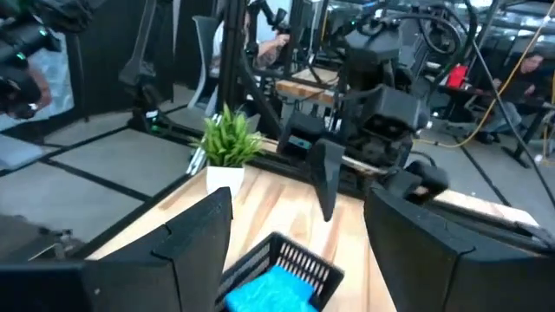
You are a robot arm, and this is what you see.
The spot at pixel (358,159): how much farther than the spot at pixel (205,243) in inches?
9.3 in
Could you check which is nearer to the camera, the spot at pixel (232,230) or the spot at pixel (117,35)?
the spot at pixel (232,230)
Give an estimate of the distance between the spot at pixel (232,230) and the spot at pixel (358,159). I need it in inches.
10.3 in
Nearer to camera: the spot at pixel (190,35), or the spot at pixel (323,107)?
the spot at pixel (323,107)
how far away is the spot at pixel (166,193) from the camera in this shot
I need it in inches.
21.0 in
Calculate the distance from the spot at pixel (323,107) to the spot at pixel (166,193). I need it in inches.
49.6 in
